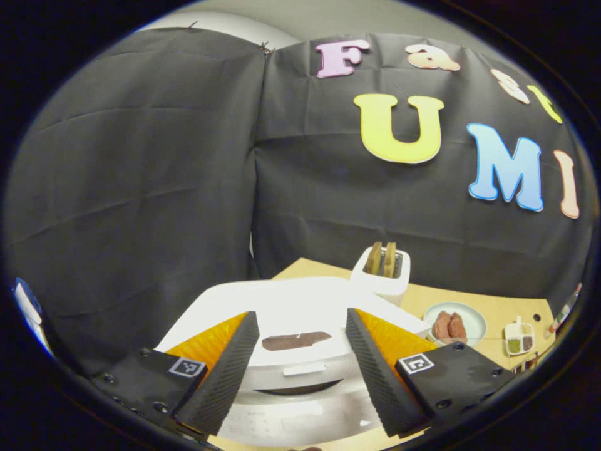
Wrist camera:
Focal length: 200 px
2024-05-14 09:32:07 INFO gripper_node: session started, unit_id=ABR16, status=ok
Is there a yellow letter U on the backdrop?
Yes, a yellow letter U is on the backdrop.
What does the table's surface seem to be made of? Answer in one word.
Wood
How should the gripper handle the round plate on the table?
Hold it by the rim and keep it level so the brown pieces on it don't slide off.
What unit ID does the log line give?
The unit ID is ABR16.
I want to know how far the point at column 250, row 131 is from the camera. Measure in cm.
88.3 cm
So how far away from us is the spot seen at column 382, row 270 in this picture (cm)?
47.6 cm
Where along the depth axis is the point at column 437, row 174, counting from the camera (cm)?
55.5 cm
